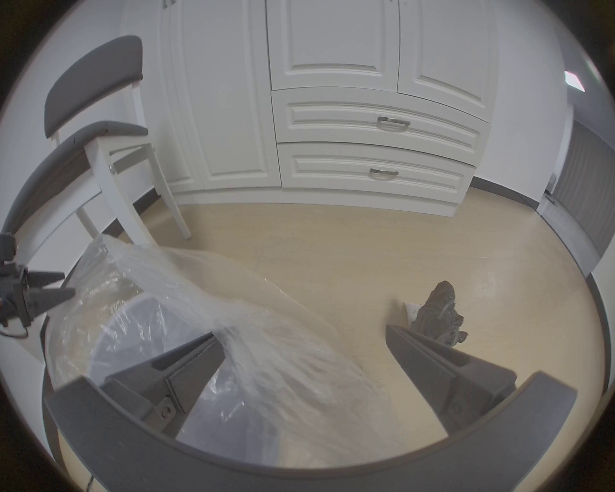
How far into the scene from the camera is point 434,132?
1.342 ft

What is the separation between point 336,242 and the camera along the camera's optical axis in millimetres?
537

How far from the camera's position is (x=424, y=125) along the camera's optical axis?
40.4cm

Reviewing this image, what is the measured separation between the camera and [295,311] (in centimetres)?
37.3

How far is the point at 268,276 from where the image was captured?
45.2 centimetres

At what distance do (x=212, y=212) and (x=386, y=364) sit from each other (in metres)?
0.857

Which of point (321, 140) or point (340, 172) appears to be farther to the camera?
point (340, 172)

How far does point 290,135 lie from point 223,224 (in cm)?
43.3

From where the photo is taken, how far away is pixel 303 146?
538 millimetres

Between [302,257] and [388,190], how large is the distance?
0.435m

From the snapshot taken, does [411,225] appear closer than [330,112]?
No

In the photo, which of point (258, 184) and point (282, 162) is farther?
point (258, 184)

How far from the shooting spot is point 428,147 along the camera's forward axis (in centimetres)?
44.9

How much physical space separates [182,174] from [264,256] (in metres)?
0.639

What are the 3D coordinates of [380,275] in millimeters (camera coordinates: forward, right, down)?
(436, 202, 81)

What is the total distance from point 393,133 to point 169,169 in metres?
1.002

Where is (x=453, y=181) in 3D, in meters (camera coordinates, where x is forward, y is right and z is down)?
(0.511, 0.586, -0.262)

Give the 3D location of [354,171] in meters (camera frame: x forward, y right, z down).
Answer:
(0.581, 0.174, -0.279)

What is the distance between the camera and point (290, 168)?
60.6 centimetres

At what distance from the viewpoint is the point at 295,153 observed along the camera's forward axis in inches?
22.12

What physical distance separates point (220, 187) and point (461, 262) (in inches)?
40.43
